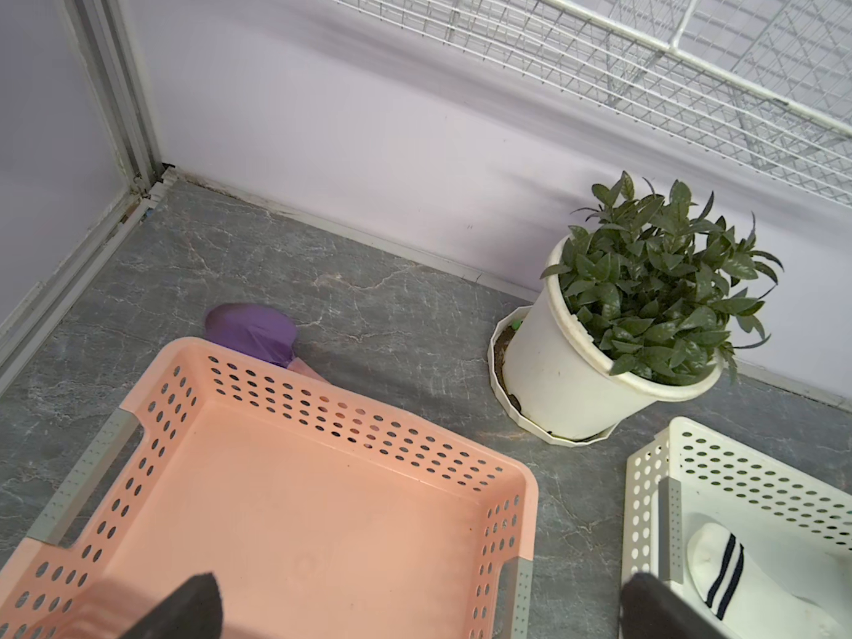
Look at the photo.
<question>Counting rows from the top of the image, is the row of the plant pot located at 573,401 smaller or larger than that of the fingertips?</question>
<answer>The row number is smaller for the plant pot located at 573,401.</answer>
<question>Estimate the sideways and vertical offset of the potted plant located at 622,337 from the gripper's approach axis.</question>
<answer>To line the gripper up with the potted plant located at 622,337 in its own frame, it should move 16.4 centimeters to the right and 4.0 centimeters down.</answer>
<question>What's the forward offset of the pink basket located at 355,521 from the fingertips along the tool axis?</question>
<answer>19.6 centimeters ahead.</answer>
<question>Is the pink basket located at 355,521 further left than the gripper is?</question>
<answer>Yes</answer>
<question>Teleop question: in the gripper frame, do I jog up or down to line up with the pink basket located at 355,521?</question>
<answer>To aim directly at the pink basket located at 355,521, the end effector must shift, in its own frame, down.</answer>
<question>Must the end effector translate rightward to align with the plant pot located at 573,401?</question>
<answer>Yes</answer>
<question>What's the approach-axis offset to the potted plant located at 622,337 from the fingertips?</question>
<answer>23.4 centimeters ahead.</answer>
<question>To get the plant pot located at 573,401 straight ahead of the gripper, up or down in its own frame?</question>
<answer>To aim directly at the plant pot located at 573,401, the end effector must shift, in its own frame, down.</answer>
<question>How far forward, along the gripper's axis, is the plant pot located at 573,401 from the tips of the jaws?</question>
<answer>26.1 centimeters.</answer>
